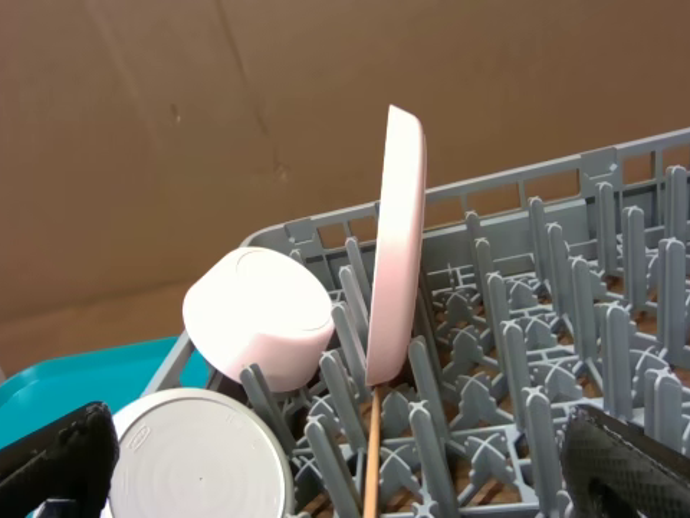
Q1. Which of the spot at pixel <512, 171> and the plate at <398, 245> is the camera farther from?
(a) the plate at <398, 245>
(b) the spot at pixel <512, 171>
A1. (b) the spot at pixel <512, 171>

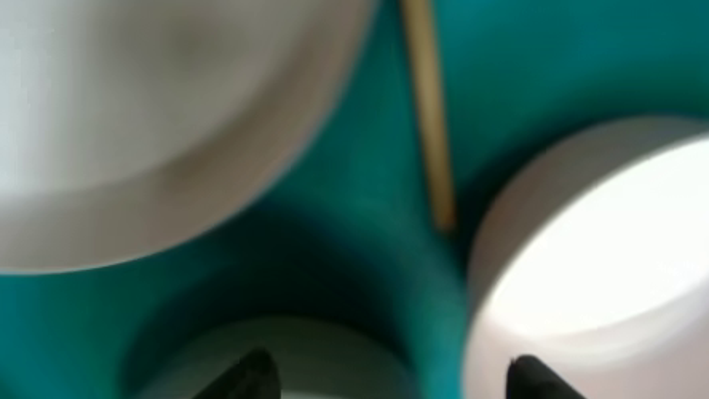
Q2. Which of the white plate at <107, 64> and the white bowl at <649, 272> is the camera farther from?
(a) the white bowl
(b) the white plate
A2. (a) the white bowl

